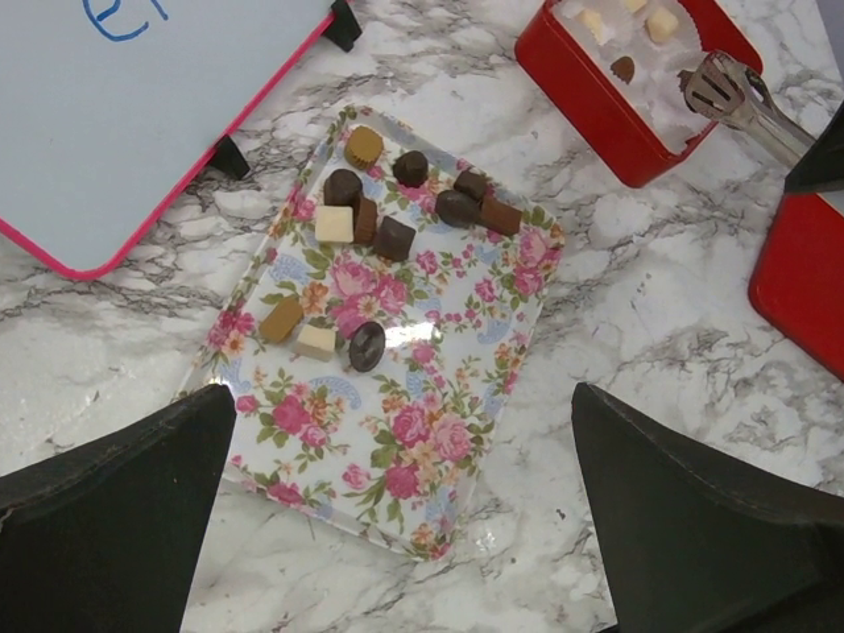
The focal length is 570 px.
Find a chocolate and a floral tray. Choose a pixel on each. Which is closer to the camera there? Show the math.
Chocolate: pixel (409, 168), depth: about 44.7 cm
Floral tray: pixel (359, 447), depth: about 40.6 cm
Comparison: 40.6 < 44.7
Answer: floral tray
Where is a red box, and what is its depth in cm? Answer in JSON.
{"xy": [561, 66], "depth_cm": 49.9}
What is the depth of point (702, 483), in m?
0.08
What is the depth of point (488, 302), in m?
0.46
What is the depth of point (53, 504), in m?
0.08
